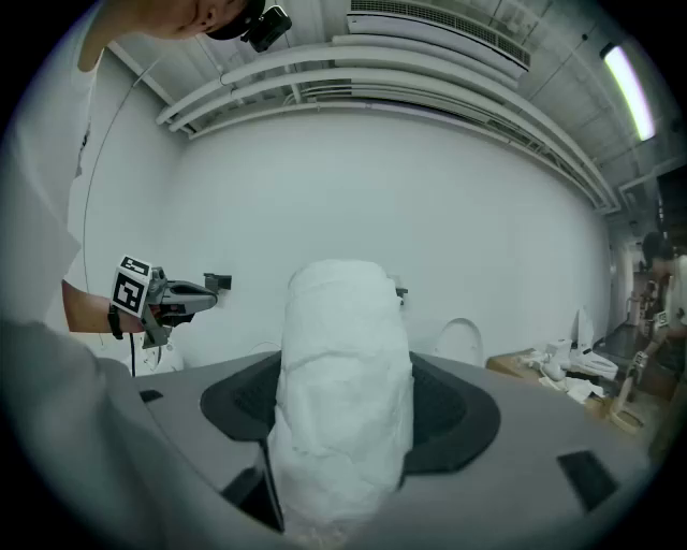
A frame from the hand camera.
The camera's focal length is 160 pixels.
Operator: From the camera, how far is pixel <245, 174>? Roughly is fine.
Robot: 1044 millimeters
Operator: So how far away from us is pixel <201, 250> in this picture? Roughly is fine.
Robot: 1026 millimeters
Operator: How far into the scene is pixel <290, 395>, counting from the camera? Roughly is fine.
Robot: 61 millimeters
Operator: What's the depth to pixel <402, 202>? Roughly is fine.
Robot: 958 millimeters
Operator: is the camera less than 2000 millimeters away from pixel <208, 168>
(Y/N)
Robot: Y
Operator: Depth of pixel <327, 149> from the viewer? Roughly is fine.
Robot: 1013 millimeters
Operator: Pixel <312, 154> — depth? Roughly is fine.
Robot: 1018 millimeters
